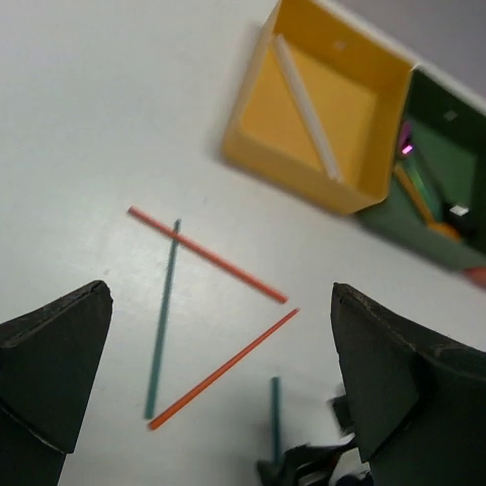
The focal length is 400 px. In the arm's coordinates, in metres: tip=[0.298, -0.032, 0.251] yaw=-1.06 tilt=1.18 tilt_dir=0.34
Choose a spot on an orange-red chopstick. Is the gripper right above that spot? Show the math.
Orange-red chopstick: at (204, 385)
Going straight down, the gripper lands at: (128, 325)
Gap right in the image ≈ 0.074 m
Gap up in the image ≈ -0.054 m
Image right, in the arm's axes = (cos(yaw), sin(yaw)) = (cos(-1.06), sin(-1.06)) = (0.489, -0.872)
Image up, in the arm's axes = (-sin(yaw), cos(yaw)) = (0.872, 0.489)
Move = gap right × image right + gap up × image up = 0.074 × (0.489, -0.872) + (-0.054) × (0.872, 0.489) = (-0.011, -0.091) m
Target = tip + move = (0.298, -0.032) + (-0.011, -0.091) = (0.287, -0.123) m
Length of the move = √((-0.011)² + (-0.091)²) = 0.092 m
Lined up (within 0.02 m)? 0.092 ≥ 0.02, so no
